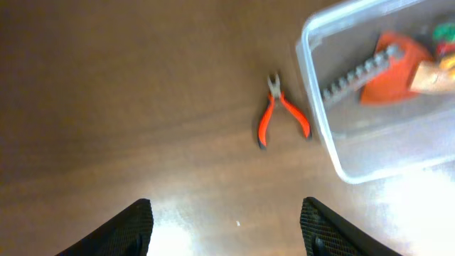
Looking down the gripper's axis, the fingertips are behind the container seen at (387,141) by 0.231 m.
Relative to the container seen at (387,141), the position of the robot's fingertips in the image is lower.
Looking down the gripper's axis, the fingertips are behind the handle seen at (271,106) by 0.251 m.
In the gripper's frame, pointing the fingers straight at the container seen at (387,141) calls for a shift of 0.240 m to the right and 0.097 m down.
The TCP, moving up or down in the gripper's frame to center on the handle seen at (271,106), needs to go 0.049 m down.
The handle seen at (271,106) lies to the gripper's right.
